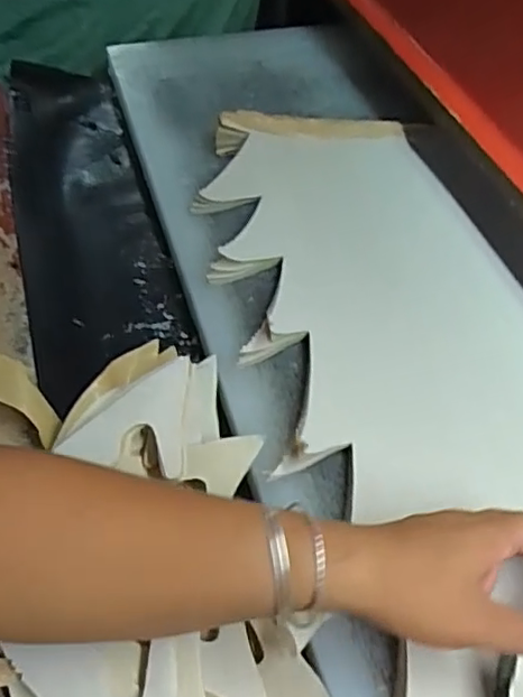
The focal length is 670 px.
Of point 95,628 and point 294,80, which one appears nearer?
point 95,628

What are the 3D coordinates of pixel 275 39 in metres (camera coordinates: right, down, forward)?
(0.018, -0.392, 0.858)

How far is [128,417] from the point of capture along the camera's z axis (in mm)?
450

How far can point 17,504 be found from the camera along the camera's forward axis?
1.032 ft

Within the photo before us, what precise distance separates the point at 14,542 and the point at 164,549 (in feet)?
0.228

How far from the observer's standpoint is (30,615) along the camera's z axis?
32.1cm

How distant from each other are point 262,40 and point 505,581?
0.706 meters

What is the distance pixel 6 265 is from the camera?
24.30 inches

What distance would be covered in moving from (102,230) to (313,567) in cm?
44.6

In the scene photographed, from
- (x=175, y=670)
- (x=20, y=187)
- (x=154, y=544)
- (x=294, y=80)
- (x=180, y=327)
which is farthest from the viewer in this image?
(x=294, y=80)

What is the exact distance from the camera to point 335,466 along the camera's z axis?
1.588 ft

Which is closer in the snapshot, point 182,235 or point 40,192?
point 182,235

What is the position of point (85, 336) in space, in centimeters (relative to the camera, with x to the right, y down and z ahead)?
(-15.5, -1.0, 59.3)

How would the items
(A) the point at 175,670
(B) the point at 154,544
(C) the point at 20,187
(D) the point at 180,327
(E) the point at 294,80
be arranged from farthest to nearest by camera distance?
(E) the point at 294,80 > (C) the point at 20,187 > (D) the point at 180,327 > (A) the point at 175,670 > (B) the point at 154,544

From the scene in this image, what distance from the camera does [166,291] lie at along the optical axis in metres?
0.630

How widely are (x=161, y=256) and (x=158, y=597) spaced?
0.396 metres

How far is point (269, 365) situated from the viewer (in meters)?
0.543

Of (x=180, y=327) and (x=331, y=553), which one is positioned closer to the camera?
(x=331, y=553)

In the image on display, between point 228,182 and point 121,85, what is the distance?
0.699ft

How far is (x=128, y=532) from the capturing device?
1.053 ft

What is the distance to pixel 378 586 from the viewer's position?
0.327m

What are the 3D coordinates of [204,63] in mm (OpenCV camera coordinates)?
(-68, -342, 810)

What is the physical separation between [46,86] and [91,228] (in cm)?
21.7
